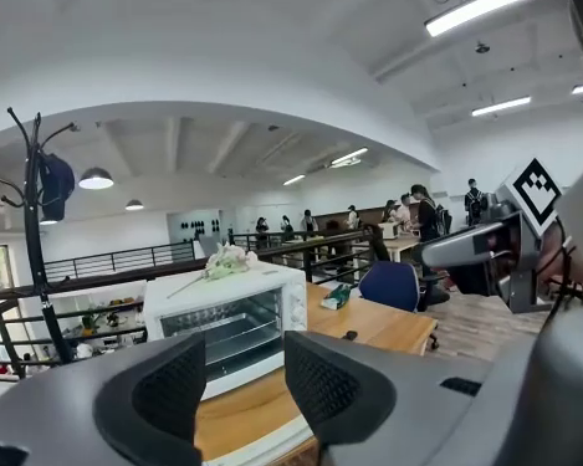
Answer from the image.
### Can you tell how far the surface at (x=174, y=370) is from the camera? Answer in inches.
2.6 in

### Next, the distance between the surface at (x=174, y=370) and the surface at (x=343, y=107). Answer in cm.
260.8 cm

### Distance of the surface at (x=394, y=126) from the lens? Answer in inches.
111.7 in

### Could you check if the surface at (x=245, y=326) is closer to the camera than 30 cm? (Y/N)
N

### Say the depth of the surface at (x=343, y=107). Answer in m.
2.041 m

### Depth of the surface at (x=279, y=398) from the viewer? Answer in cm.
35.4 cm

